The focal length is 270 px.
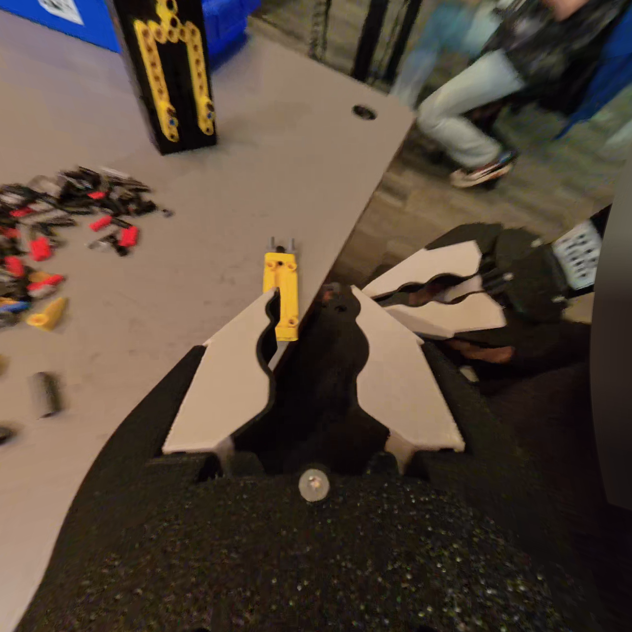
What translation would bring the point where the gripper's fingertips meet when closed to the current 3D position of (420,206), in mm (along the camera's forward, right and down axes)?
(1348, 589, -607)

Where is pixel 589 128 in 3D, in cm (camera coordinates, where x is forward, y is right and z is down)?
(252.5, 260.1, -178.5)

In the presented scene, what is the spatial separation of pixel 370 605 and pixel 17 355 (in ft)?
0.682

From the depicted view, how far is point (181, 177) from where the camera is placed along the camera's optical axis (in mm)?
237

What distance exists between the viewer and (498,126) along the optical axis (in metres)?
2.144

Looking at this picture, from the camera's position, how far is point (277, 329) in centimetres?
18.1

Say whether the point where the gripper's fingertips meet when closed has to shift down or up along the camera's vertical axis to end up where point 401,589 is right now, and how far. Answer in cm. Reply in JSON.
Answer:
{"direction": "down", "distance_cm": 5.6}

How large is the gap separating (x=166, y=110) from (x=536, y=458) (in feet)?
1.149

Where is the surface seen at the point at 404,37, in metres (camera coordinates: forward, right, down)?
(1.831, 0.610, -1.921)

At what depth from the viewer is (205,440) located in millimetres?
64

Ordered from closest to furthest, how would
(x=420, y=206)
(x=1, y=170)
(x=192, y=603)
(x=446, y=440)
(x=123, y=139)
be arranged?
(x=192, y=603) → (x=446, y=440) → (x=1, y=170) → (x=123, y=139) → (x=420, y=206)

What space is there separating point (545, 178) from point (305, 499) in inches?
106.12

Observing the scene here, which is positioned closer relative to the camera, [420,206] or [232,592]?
[232,592]

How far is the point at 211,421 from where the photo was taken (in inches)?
2.67

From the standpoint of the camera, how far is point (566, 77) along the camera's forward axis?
1.252 metres

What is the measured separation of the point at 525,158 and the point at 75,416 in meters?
2.806

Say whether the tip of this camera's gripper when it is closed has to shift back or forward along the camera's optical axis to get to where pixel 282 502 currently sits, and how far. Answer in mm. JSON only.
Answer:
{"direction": "back", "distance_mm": 103}

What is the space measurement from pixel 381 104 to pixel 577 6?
4.781 ft

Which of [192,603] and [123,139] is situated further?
[123,139]

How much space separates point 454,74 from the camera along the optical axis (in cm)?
236.7

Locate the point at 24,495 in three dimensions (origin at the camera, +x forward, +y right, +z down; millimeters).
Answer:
(123, -135, 84)

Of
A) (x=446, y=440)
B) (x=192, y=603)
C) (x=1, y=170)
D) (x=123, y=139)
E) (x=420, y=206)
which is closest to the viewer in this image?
(x=192, y=603)

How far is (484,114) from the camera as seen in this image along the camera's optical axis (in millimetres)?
1594

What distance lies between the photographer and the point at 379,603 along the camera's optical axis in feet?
0.127

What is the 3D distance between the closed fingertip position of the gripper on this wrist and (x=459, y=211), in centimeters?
173.2

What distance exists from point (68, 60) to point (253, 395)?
432 millimetres

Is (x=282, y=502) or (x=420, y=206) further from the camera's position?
(x=420, y=206)
